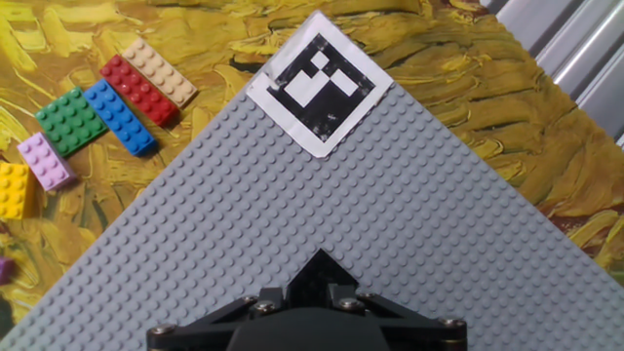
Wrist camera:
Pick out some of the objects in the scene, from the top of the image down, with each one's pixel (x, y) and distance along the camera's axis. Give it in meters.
1. red lego brick: [121, 75], 0.269 m
2. beige lego brick: [168, 80], 0.276 m
3. black and white marker: [320, 85], 0.283 m
4. blue lego brick: [111, 108], 0.267 m
5. green lego brick: [69, 123], 0.272 m
6. pink lego brick: [51, 170], 0.264 m
7. yellow lego brick: [17, 181], 0.261 m
8. gray lego baseplate: [413, 214], 0.281 m
9. purple lego brick: [7, 265], 0.264 m

